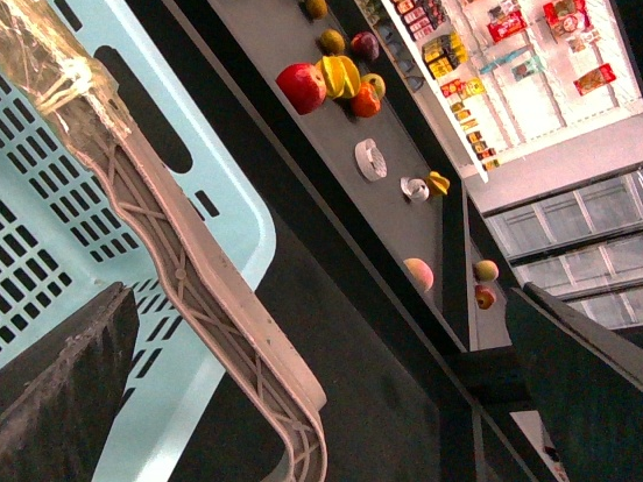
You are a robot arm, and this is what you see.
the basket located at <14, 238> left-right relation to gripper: left
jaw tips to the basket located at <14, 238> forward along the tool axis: 25.0 centimeters
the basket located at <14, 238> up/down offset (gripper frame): down by 15.2 centimeters
